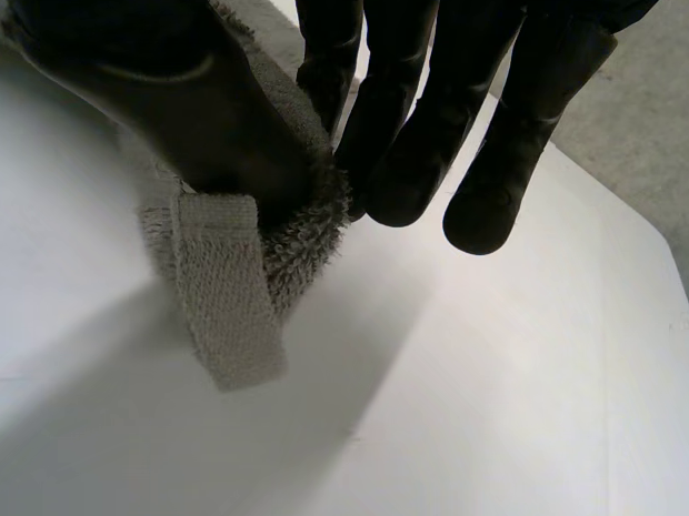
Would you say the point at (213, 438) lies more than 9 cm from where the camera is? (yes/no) yes
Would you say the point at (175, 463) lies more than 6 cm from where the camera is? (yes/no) yes
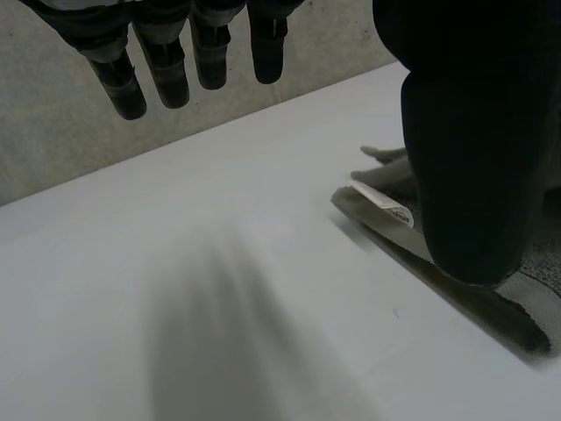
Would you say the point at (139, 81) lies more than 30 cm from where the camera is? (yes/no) yes
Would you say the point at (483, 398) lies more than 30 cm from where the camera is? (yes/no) no
